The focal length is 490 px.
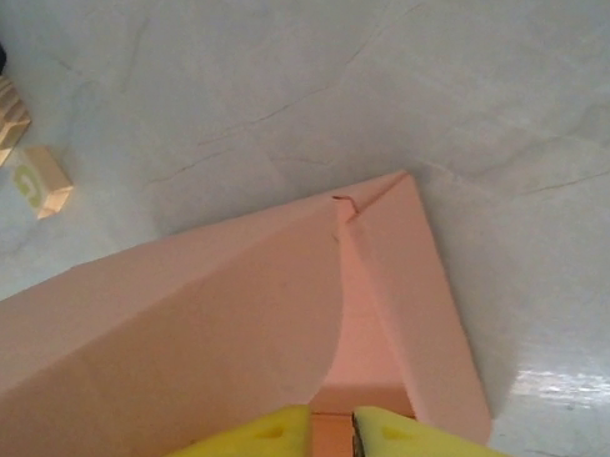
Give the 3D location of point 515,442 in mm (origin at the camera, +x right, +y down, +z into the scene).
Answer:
(79, 80, 177)

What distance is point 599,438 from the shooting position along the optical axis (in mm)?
158

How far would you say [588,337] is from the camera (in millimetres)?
150

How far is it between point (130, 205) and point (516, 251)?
0.632ft

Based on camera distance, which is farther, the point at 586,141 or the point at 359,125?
the point at 359,125

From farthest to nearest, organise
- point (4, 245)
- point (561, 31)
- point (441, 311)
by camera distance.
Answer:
point (4, 245), point (441, 311), point (561, 31)

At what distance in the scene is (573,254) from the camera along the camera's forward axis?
146 millimetres

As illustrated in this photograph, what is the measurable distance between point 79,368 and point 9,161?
303mm

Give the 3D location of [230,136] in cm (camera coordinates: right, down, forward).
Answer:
(-3.1, -3.8, 20.8)

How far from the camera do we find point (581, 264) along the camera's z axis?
14.5cm

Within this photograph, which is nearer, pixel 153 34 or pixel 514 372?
pixel 514 372

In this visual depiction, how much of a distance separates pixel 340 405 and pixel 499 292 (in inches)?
3.48

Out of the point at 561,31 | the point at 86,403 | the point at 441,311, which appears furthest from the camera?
the point at 441,311

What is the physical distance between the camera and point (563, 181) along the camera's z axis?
141mm

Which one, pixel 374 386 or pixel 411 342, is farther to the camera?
pixel 374 386

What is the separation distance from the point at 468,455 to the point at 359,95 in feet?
0.420

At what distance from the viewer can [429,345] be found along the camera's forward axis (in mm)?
146

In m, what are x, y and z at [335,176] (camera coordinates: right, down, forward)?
(0.012, -0.019, 0.185)

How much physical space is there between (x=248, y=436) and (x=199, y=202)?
0.166 metres

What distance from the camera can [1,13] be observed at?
271mm

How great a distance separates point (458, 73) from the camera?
14.9cm

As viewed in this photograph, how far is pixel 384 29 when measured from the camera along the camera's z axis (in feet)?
0.517

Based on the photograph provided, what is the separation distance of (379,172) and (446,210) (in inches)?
1.07
